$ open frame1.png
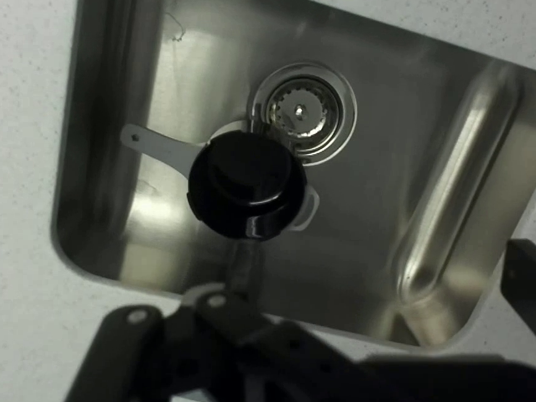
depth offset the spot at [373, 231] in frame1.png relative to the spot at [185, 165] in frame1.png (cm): 9.9
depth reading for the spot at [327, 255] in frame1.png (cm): 55.8
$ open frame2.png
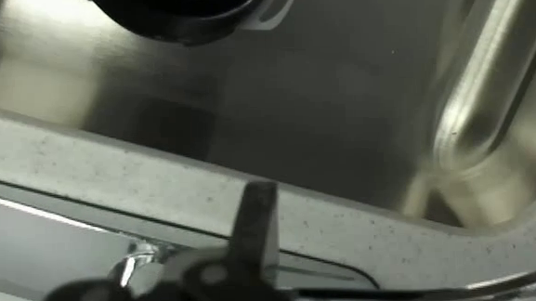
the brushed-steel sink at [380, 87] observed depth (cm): 49.3
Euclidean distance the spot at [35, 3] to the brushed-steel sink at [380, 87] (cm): 24.3
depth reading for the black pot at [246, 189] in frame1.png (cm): 45.9
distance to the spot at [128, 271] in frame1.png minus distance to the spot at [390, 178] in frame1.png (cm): -8.1
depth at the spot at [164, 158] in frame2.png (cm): 35.6
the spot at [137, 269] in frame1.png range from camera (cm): 45.8
